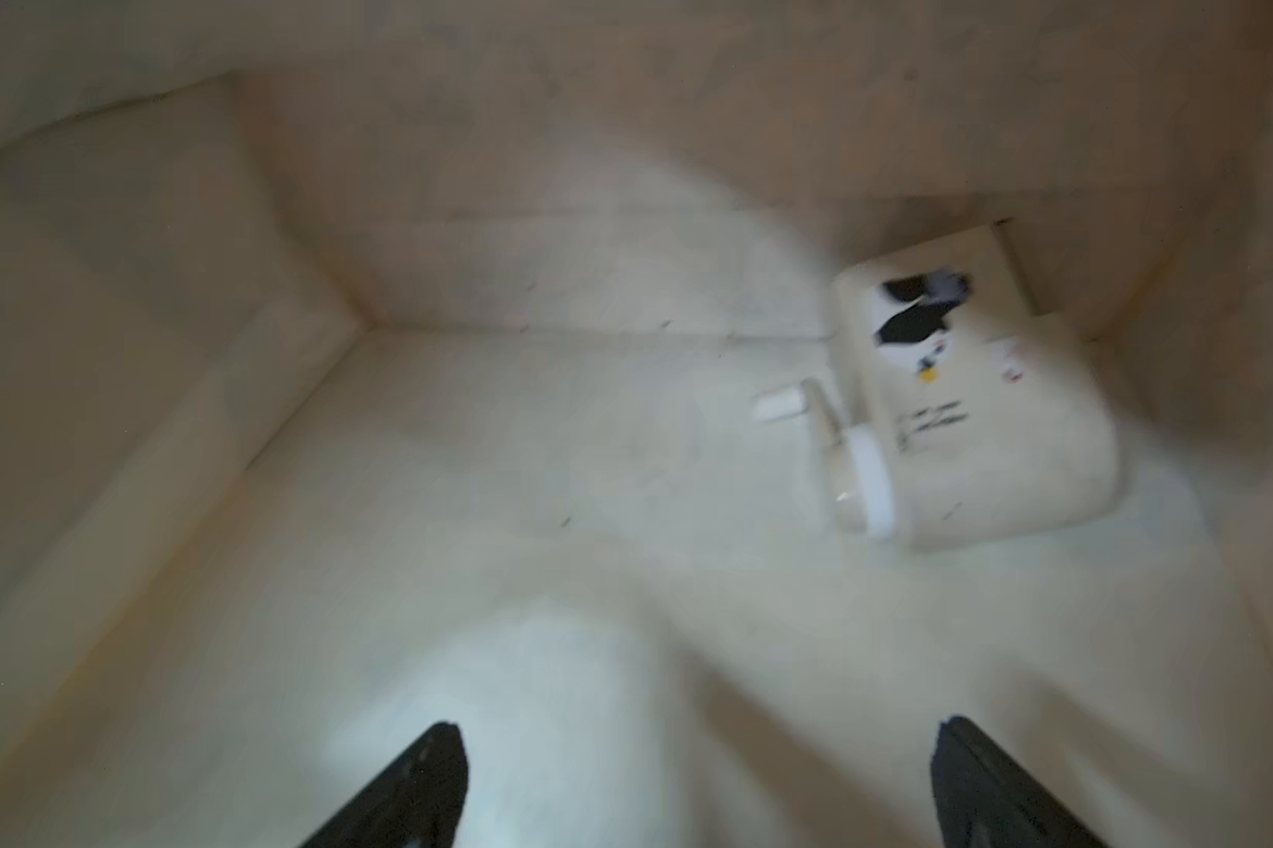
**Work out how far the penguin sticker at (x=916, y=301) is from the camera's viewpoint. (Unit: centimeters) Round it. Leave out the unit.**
17

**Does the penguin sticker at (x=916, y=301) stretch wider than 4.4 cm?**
No.

